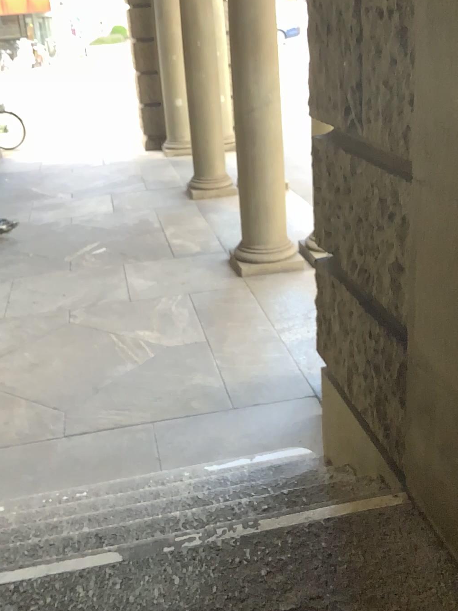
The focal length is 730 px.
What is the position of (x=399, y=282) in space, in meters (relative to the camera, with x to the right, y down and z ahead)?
(0.50, -0.07, 2.12)

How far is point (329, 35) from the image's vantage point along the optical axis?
2.28 m

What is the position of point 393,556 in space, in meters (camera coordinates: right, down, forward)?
(0.44, 0.67, 1.93)

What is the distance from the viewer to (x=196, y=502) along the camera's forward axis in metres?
2.62

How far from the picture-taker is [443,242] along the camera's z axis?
5.69 feet

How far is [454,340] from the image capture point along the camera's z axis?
5.74ft

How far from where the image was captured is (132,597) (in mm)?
1876

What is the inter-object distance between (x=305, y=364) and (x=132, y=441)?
1276mm

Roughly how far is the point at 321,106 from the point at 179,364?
271 cm

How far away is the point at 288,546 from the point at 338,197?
3.83 feet

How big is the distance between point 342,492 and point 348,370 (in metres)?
0.49

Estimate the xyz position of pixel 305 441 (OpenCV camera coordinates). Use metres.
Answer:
(0.40, 0.71, 3.81)

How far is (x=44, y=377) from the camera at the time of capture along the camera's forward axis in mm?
4811

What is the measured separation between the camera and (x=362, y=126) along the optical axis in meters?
2.27

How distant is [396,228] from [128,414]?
257 cm

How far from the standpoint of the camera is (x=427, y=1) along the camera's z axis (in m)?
1.62

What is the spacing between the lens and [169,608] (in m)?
1.83
